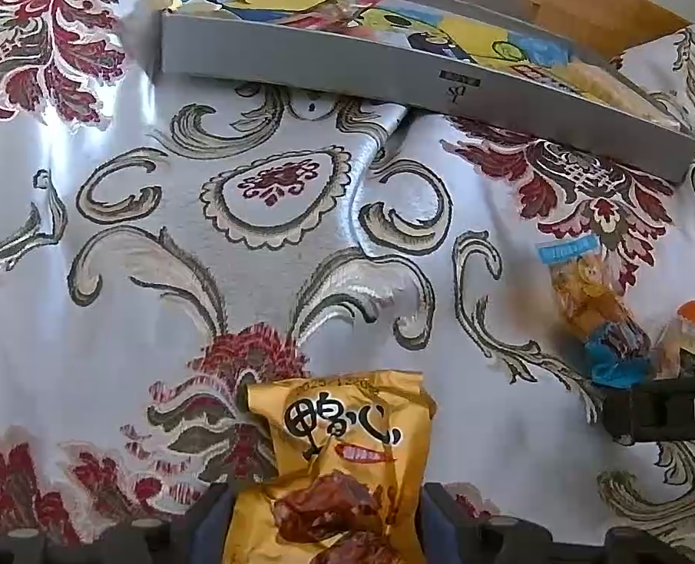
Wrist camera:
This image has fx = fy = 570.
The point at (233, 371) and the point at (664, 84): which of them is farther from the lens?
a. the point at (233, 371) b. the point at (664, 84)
b
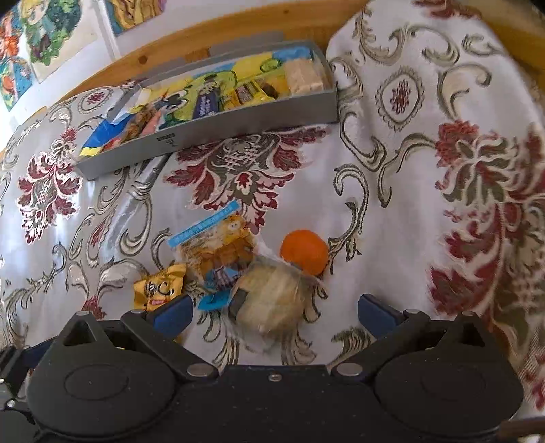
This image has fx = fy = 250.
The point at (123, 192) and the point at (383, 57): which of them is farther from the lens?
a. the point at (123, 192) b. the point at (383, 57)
a
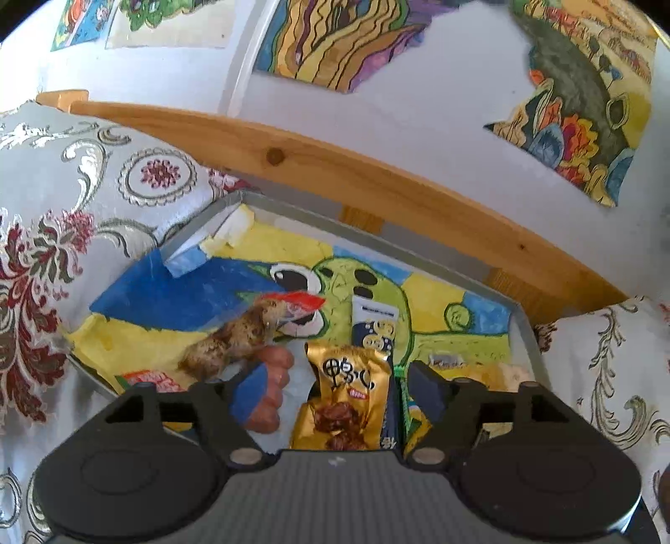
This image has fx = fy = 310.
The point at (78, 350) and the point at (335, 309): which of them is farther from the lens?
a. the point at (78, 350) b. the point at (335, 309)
b
